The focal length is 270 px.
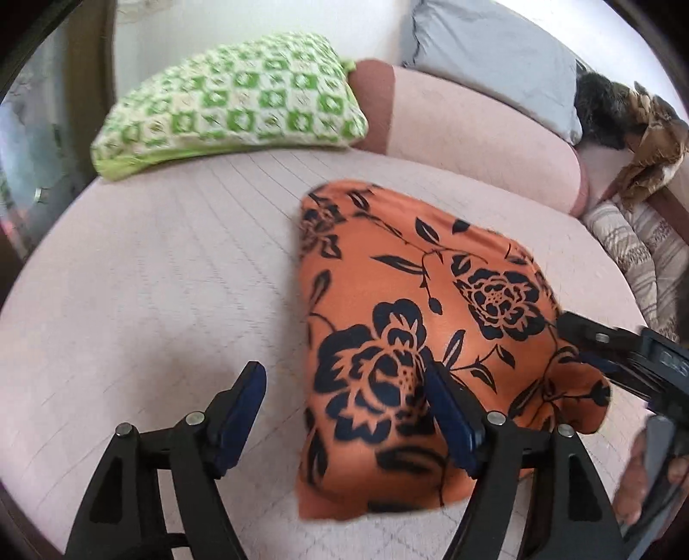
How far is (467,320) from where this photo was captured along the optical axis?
143 millimetres

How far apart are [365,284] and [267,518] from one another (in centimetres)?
14.5

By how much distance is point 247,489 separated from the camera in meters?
0.114

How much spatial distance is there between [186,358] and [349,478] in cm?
14.0

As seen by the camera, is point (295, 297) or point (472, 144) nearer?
point (295, 297)

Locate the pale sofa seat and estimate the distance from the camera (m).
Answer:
[150, 301], 0.182 m

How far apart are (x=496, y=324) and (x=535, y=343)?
0.097 feet

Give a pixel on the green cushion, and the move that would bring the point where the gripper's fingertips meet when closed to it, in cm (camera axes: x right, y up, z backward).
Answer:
(232, 103), offset (-16.9, 32.9, -16.6)

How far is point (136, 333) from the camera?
0.161 meters

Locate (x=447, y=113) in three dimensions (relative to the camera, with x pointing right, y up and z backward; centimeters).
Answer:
(22.7, 40.2, -44.5)

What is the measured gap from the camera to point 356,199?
0.213m

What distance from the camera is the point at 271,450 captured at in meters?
0.133

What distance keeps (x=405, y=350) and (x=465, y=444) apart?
0.054 m

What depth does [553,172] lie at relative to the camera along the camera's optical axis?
0.492m

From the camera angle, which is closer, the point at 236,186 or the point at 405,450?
the point at 405,450

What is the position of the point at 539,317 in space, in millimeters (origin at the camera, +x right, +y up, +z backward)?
(129, -14, -139)

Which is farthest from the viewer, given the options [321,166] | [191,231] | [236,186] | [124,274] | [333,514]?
[321,166]

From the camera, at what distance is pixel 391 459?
0.085 m

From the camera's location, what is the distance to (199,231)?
0.246 metres
